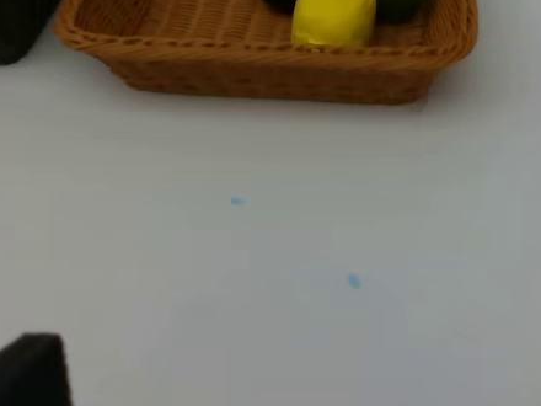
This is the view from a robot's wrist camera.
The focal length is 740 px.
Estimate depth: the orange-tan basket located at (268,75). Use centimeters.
approx. 51.7 cm

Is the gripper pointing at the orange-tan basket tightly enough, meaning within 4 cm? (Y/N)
N

